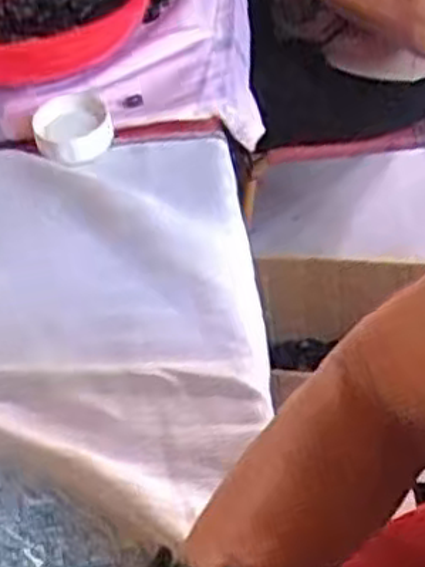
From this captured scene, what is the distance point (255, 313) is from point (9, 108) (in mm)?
347

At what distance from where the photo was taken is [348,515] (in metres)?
0.405

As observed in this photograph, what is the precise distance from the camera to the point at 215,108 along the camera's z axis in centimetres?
78.4

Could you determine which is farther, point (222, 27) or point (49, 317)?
point (222, 27)

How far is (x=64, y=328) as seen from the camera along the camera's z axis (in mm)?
589

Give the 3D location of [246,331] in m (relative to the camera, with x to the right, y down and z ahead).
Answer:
(0.021, 0.030, 0.578)

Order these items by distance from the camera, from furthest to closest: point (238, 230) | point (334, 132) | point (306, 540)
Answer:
point (334, 132)
point (238, 230)
point (306, 540)

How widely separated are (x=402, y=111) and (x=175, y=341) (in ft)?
2.089

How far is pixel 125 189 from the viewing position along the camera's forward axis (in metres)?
0.683

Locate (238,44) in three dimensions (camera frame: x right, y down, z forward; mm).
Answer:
(25, -238, 904)

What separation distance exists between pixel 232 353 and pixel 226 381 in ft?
0.075

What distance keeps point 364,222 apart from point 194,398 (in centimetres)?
96.3

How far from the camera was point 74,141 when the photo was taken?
72.2 cm

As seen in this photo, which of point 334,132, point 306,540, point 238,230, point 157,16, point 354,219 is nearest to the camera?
point 306,540

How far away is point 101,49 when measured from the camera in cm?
81.7

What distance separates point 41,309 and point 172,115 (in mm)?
250

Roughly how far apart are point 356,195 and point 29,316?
0.933 metres

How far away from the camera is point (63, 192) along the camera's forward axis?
68.6 cm

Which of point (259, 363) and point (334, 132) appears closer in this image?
point (259, 363)

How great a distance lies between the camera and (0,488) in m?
0.497

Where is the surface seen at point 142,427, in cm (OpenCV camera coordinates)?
(-4.0, 8.3, 52.8)

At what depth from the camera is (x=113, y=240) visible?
25.21 inches

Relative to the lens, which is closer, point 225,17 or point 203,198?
point 203,198
